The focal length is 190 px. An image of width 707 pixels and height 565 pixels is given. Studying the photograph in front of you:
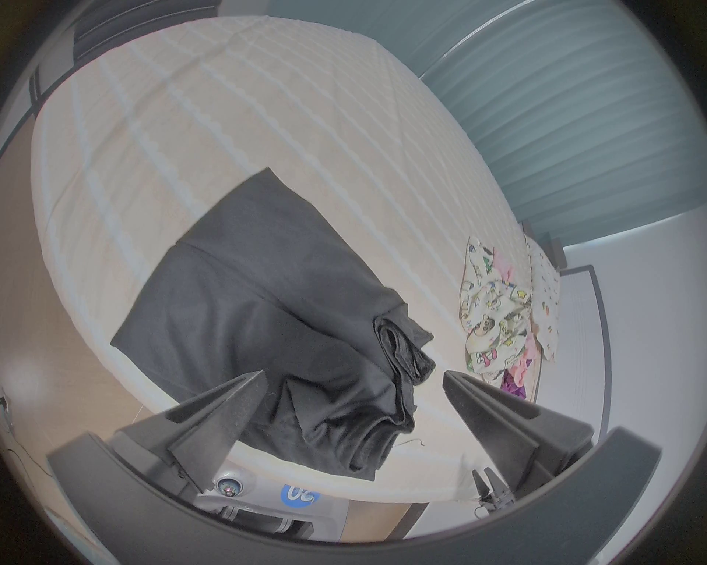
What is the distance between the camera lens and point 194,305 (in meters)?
0.120

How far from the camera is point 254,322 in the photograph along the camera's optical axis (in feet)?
0.460

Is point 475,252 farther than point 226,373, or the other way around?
point 475,252

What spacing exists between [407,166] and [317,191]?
22.7 cm

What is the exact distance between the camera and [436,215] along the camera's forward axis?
36.0cm

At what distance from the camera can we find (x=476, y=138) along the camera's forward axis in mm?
974

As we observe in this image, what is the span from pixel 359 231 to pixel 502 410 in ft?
0.762

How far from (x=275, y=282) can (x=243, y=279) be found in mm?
27

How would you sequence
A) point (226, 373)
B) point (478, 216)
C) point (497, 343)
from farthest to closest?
point (478, 216) > point (497, 343) > point (226, 373)

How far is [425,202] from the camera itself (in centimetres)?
34.8

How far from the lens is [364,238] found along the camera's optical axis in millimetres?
249

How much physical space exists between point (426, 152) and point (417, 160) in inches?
3.17

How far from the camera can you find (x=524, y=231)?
3.802ft

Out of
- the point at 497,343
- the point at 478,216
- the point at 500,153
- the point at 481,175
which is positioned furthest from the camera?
the point at 500,153

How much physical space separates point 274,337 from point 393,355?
128 millimetres

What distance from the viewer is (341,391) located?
0.165 metres

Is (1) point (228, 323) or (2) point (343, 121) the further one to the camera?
(2) point (343, 121)

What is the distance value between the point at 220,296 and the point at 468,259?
0.449 m

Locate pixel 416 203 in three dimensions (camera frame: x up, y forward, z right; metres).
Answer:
(0.146, 0.329, 0.120)

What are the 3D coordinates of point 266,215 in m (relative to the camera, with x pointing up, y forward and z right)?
(0.065, 0.171, -0.083)

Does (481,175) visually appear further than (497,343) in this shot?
Yes

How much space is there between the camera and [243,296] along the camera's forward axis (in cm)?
14.1

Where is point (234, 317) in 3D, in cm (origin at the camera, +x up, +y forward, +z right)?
(-2.7, 13.3, -9.1)
